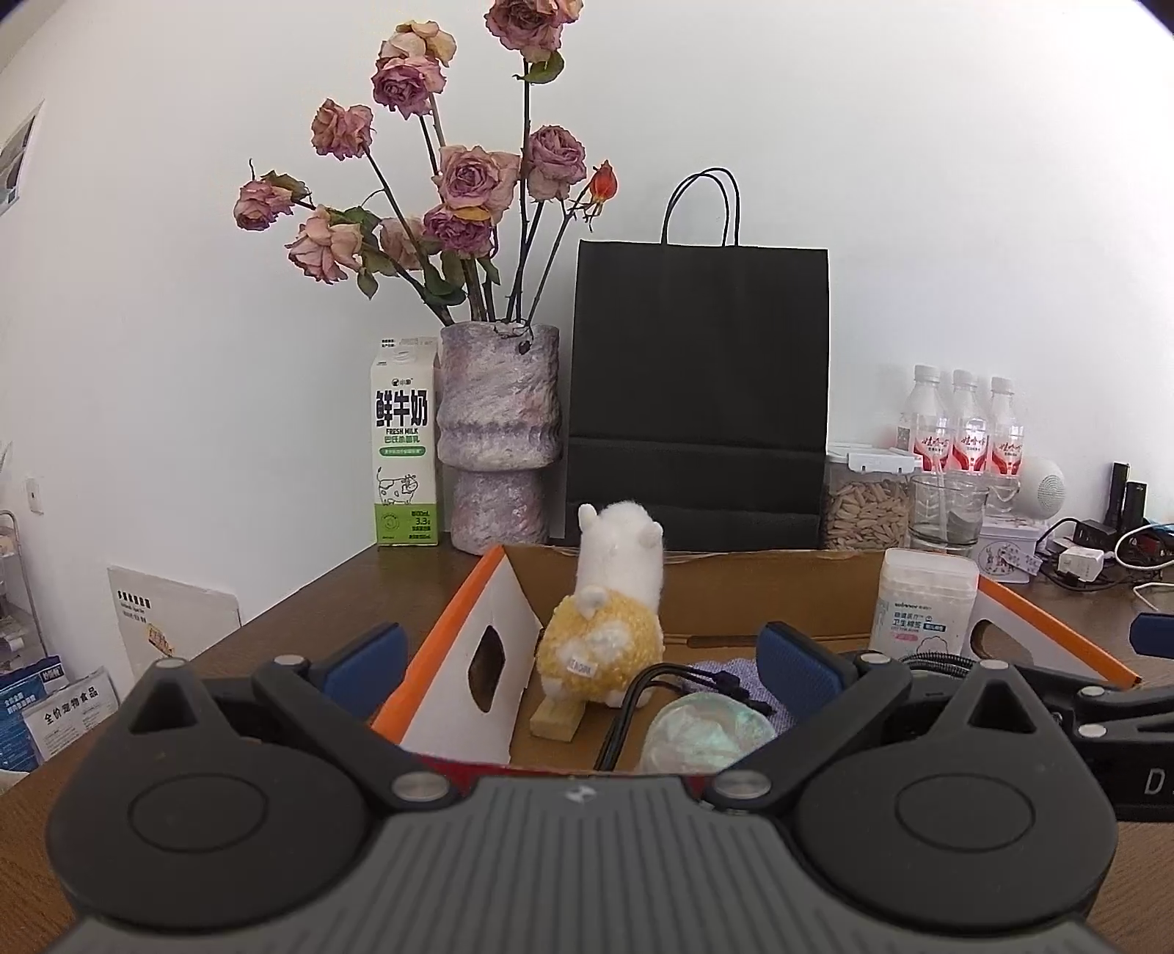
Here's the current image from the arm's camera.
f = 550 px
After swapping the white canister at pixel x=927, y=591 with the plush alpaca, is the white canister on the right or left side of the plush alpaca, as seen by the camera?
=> Left
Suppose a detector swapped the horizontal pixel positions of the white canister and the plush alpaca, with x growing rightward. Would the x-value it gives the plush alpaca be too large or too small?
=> Too large
